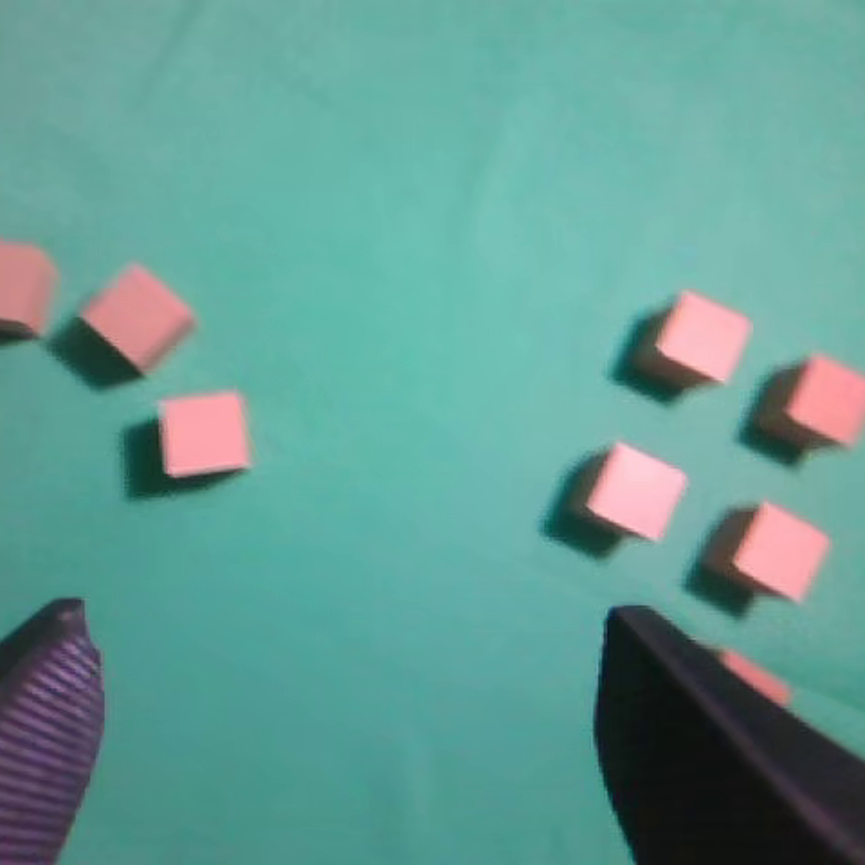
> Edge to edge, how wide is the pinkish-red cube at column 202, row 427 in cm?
3.3
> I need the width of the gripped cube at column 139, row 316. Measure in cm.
3.3
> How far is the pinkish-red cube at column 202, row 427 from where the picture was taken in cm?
34.0
